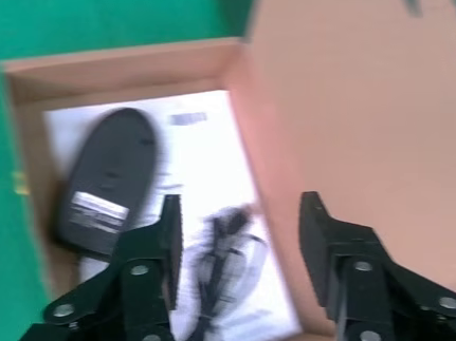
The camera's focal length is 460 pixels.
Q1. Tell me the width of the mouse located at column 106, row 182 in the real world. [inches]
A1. Around 2.1 inches.

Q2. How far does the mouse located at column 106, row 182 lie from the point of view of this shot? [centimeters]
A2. Around 30.6 centimeters.

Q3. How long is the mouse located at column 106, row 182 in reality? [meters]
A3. Around 0.106 meters.

